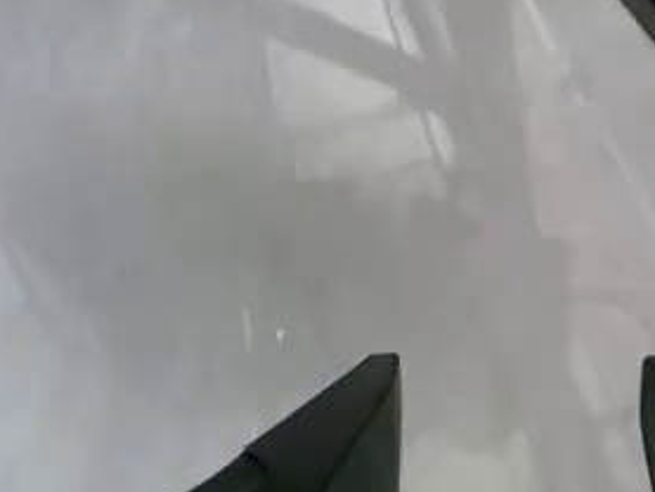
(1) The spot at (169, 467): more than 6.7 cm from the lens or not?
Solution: Yes
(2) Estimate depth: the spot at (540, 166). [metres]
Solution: Somewhere near 0.188 m.
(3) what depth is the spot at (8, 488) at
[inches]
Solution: That's 6.7 in.
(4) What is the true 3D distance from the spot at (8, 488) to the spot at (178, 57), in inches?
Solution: About 5.9 in, straight-line.
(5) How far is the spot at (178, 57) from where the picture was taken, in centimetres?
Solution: Around 26.6 cm.
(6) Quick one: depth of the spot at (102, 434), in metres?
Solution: It's 0.173 m away.
